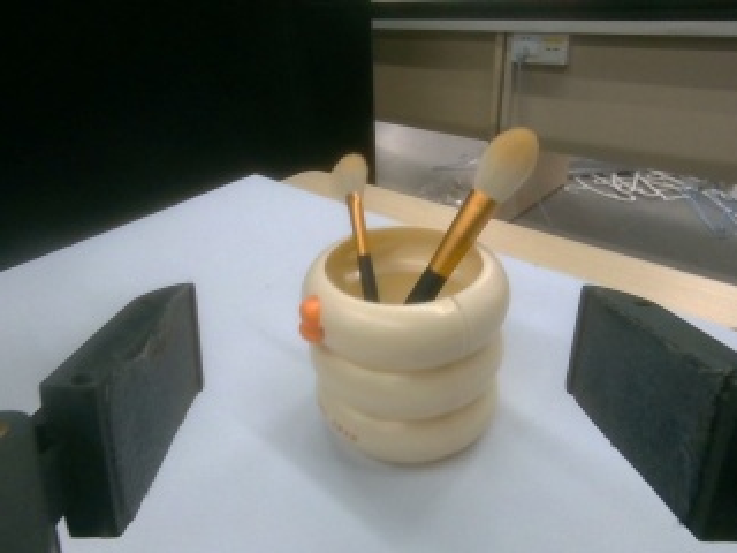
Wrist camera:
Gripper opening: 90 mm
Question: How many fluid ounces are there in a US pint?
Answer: 16 US fluid ounces

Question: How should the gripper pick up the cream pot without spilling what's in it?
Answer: Grip it gently around its ringed sides and keep it upright as you lift.

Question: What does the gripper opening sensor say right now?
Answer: The gripper opening reads 90 mm.

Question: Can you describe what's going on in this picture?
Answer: A cream, ringed pot holding two soft-bristled brushes stands on a pale tabletop, with dark gripper jaws on either side. Behind it are a large black area on the left, a beige panel with a wall socket, and a jumble of white, cable-like strands on the right.

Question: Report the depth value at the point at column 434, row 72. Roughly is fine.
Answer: 178cm.

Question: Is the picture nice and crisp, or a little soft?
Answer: It's a little soft and grainy, with fine details looking blurry.

